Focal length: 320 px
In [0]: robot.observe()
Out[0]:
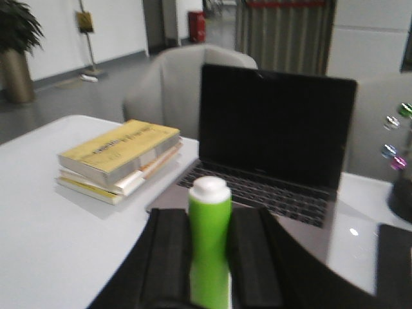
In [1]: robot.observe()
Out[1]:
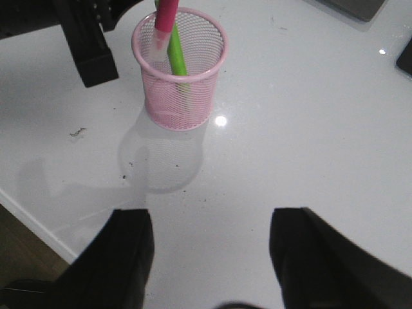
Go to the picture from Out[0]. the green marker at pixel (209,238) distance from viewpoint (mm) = 110
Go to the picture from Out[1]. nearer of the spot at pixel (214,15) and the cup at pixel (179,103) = cup at pixel (179,103)
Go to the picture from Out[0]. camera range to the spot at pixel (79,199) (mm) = 598
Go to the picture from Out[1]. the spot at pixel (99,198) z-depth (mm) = 319
